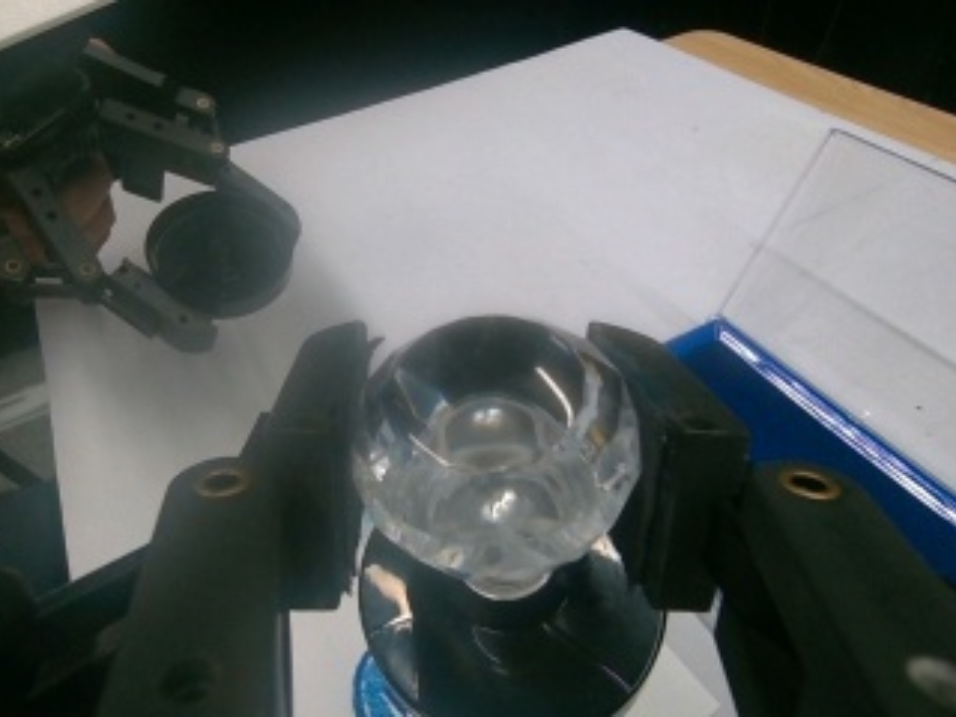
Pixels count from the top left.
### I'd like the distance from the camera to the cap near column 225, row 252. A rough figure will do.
249 millimeters

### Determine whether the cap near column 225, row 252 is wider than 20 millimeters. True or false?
true

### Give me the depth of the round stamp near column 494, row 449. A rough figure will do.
79 millimeters

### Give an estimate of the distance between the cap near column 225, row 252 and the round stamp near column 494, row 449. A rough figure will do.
196 millimeters

